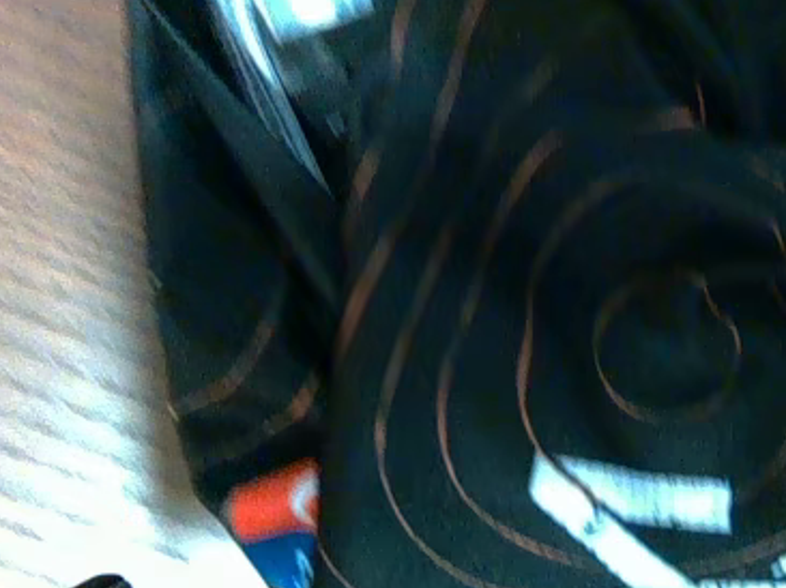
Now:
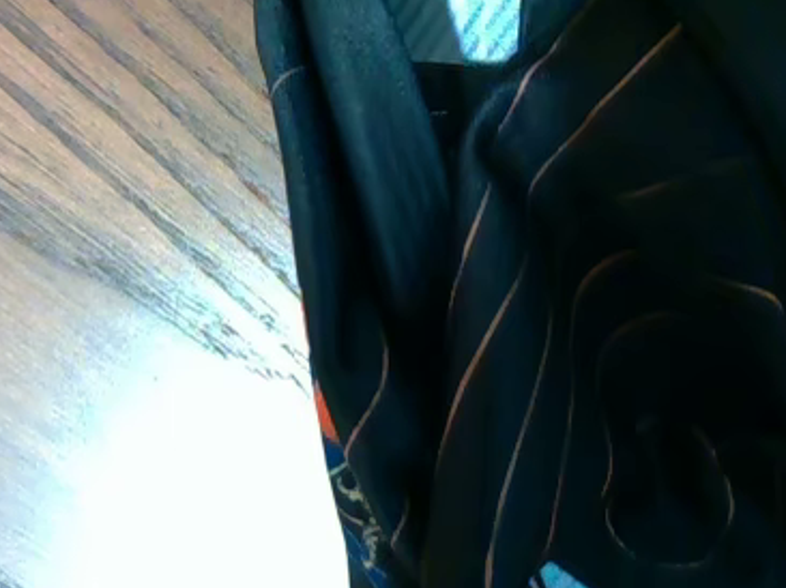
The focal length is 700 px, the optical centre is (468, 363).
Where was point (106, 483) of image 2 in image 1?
out of view
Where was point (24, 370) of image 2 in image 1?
out of view
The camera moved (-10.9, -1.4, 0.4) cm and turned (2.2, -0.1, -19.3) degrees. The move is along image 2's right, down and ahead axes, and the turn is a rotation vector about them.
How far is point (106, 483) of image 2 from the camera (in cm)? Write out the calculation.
In image 1: out of view, so can't triangulate
Estimated depth ≈ 11.7 cm
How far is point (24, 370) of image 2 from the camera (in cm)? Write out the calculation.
In image 1: out of view, so can't triangulate
Estimated depth ≈ 11.2 cm
